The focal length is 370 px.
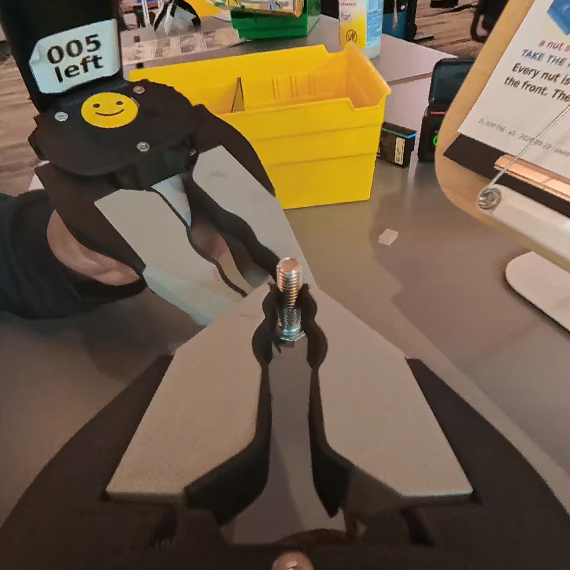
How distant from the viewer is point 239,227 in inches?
6.82

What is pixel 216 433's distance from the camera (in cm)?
7.2

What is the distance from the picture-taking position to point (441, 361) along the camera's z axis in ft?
0.771

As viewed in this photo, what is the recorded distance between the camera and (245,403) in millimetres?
80

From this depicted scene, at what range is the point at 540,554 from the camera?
51 mm

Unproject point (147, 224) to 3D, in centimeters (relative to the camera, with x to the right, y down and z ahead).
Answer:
(-5.8, -2.4, 16.1)

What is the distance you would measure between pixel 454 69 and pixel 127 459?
501 mm

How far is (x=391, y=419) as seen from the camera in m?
0.075

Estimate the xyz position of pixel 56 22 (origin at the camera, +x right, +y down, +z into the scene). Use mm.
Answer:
(-88, -100, 157)

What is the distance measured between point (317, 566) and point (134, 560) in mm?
25

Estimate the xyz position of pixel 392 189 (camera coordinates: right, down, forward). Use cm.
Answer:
(11.6, -9.8, 40.7)

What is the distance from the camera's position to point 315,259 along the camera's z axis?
33.2cm

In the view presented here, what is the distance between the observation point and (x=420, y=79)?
0.677m

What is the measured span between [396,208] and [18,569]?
1.243 ft

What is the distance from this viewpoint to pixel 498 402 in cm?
20.9
